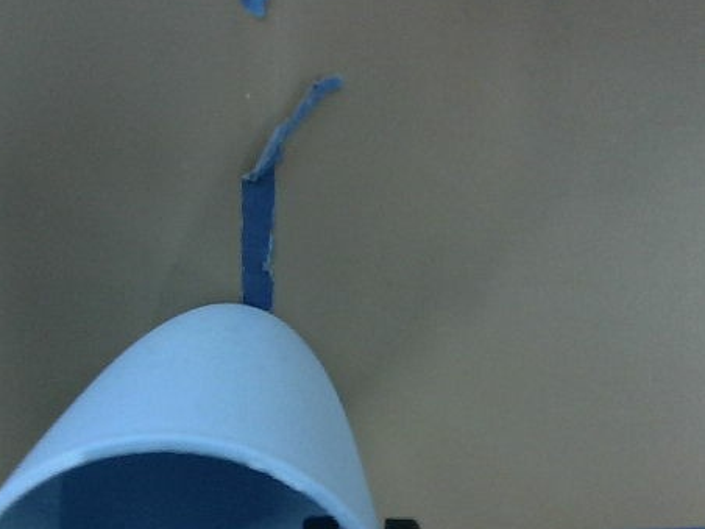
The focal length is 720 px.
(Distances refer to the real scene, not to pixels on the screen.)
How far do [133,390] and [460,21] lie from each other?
0.153m

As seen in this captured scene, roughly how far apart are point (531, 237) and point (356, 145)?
0.229 feet

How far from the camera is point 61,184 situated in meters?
0.226

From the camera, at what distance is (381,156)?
241 mm

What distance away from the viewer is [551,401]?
272 mm

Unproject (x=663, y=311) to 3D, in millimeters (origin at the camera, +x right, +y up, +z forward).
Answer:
(113, -17, 271)

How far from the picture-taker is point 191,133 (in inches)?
9.03

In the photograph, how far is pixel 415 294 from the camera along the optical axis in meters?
0.254

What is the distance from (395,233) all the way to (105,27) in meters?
0.112

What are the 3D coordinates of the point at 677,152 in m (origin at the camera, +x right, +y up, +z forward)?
(0.111, 0.038, 0.258)

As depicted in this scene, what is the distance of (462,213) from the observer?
0.250 metres

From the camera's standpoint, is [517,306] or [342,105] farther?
[517,306]

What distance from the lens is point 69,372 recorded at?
0.240 m

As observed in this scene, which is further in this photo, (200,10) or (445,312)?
(445,312)

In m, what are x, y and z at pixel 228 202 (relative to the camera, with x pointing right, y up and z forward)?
(-0.041, 0.020, 0.236)

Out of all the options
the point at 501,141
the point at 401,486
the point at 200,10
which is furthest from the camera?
the point at 401,486

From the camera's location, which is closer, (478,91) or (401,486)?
(478,91)

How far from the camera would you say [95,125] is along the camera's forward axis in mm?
224

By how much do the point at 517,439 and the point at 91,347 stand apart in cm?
15.9

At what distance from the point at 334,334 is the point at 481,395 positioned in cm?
6.0

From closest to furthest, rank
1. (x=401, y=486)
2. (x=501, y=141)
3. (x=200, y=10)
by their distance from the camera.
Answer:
(x=200, y=10) < (x=501, y=141) < (x=401, y=486)

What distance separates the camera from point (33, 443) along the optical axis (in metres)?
0.243

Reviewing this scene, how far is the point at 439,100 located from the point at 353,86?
29mm
